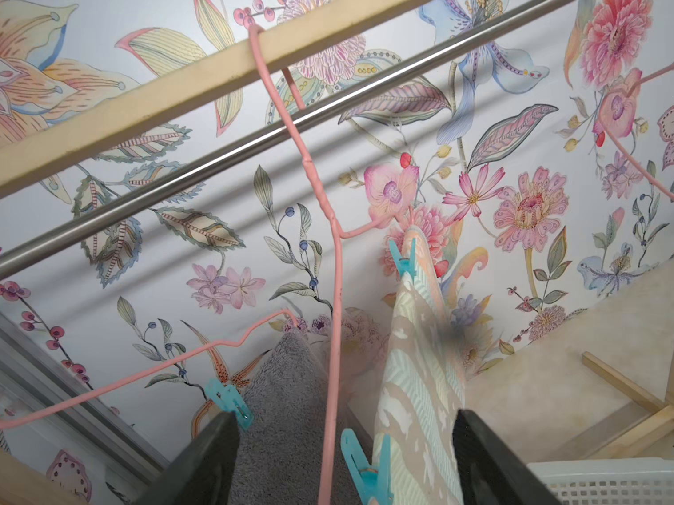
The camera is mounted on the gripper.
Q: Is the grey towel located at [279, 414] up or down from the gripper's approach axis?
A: The gripper should go down.
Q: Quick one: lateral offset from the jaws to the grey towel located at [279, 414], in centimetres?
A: That's 6.8 centimeters to the left.
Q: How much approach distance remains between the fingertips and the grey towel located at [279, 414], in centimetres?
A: About 14.0 centimeters along the axis.
